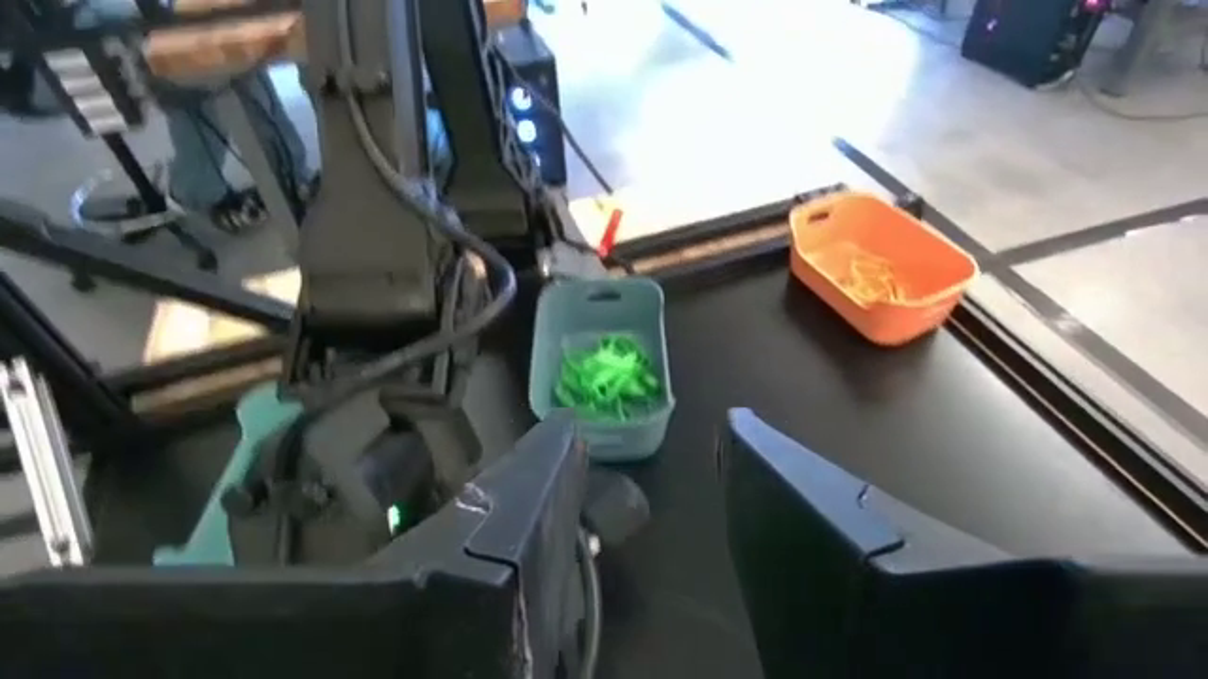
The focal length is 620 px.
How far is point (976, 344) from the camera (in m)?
0.533
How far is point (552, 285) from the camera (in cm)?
54.2
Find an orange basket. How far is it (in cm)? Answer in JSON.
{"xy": [891, 274], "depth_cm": 57.3}
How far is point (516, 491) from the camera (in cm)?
7.3
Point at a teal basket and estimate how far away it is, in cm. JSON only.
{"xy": [589, 310], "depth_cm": 54.4}
